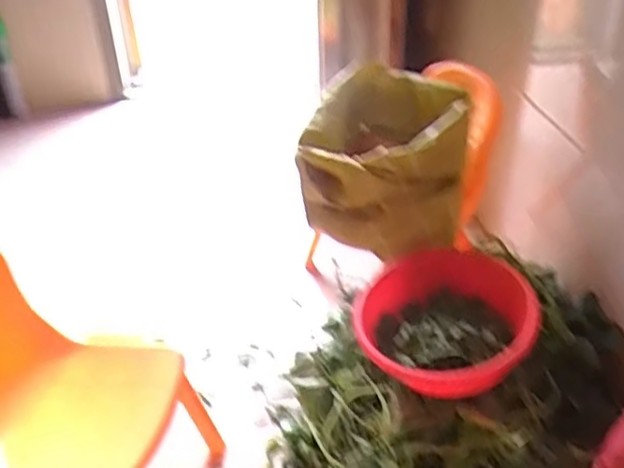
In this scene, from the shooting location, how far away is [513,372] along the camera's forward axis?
3.655 ft

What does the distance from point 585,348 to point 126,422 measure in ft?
2.605

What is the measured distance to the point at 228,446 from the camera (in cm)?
129.0

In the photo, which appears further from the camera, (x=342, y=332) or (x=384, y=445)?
(x=342, y=332)

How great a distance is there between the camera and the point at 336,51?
8.768 feet

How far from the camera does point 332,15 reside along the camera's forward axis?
2.477m

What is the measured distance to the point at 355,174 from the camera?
1324 mm

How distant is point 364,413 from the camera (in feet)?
3.833

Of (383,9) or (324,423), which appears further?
(383,9)

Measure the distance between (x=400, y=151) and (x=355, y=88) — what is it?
270 millimetres

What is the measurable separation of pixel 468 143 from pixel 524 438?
73.1cm

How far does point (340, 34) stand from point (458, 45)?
0.465 m

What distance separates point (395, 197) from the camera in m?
1.325

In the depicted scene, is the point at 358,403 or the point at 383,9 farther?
the point at 383,9

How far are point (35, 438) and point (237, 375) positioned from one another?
0.458m

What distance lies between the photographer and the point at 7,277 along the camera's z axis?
98.7 cm

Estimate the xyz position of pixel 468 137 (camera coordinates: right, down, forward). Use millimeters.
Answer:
(351, -217, 1494)

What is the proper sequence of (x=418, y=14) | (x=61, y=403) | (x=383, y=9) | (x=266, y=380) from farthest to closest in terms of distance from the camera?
(x=418, y=14) → (x=383, y=9) → (x=266, y=380) → (x=61, y=403)

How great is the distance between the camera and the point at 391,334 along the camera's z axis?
1155 mm

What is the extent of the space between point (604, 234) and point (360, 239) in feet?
2.183

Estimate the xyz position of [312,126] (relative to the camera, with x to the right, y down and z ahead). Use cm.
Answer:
(0.2, -24.3, 150.6)

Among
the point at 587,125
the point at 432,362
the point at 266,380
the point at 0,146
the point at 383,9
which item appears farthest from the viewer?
the point at 0,146

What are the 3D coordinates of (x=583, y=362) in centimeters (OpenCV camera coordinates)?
(48.3, 22.9, 118.4)
